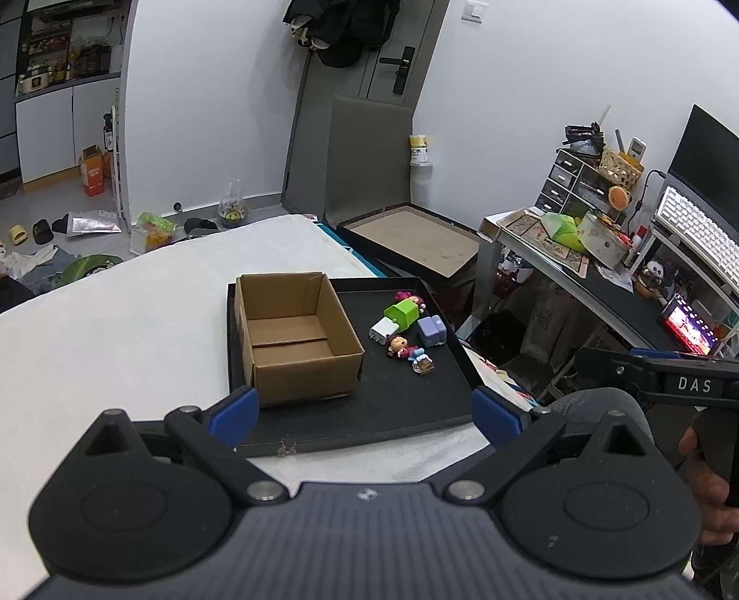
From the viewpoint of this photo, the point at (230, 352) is 53.3 centimetres away.
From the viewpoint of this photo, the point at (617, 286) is 57.8 centimetres away.
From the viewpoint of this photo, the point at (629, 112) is 60.0 centimetres away.
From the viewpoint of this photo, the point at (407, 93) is 114.5 centimetres away.
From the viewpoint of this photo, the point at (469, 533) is 4.6 centimetres away.
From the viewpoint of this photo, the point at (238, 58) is 122.1 centimetres away.
